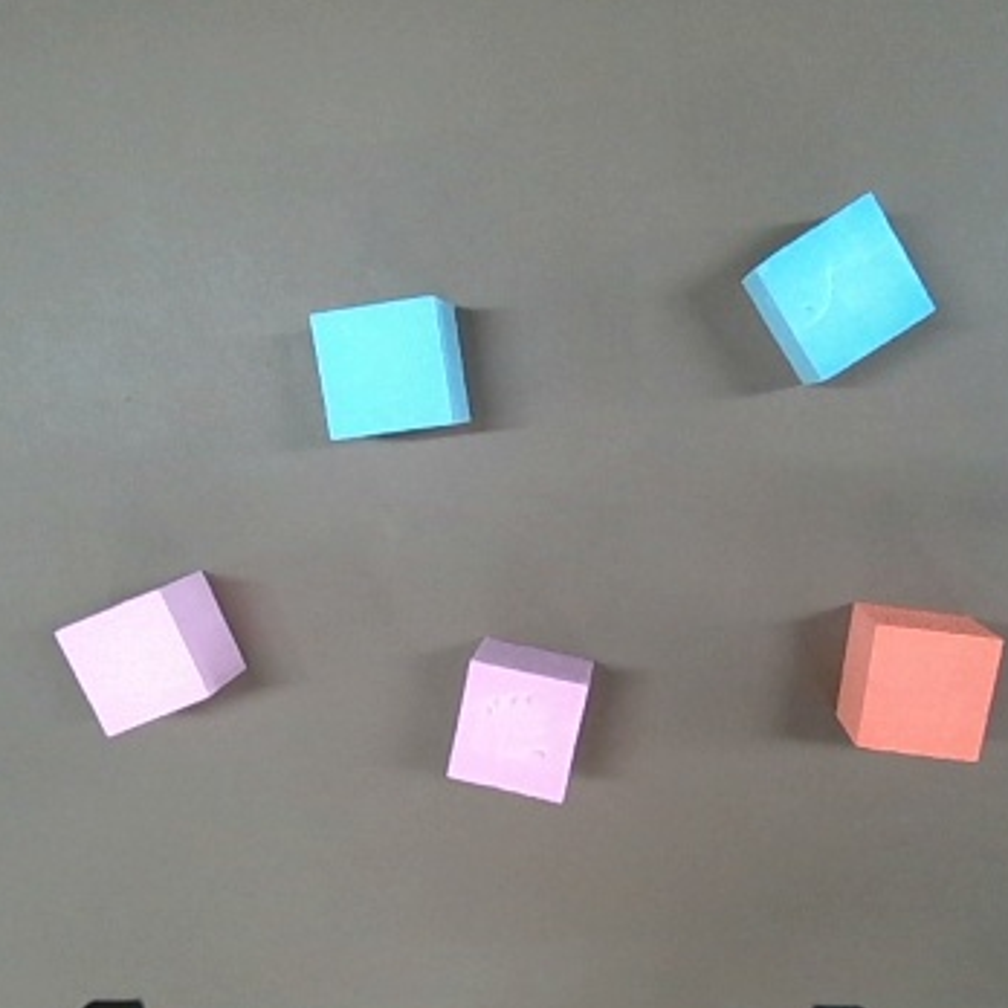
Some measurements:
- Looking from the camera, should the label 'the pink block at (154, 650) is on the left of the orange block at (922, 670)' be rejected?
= no
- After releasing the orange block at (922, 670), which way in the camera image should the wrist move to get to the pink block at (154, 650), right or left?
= left
